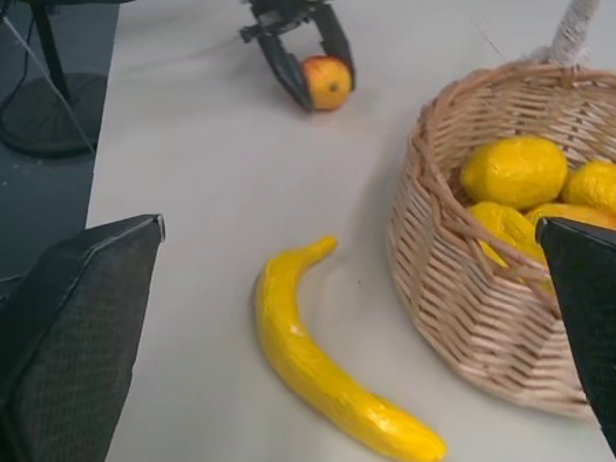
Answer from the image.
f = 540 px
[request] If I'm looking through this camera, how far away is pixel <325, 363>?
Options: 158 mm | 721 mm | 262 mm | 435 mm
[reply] 262 mm
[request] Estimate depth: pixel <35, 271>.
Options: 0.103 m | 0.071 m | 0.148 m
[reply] 0.071 m
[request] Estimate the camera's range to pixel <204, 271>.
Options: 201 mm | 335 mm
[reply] 335 mm
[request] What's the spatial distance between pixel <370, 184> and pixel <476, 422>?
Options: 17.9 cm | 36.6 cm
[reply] 17.9 cm
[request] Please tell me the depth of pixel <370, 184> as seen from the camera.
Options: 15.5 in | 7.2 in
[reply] 15.5 in
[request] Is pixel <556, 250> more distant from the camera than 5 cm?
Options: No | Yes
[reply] Yes
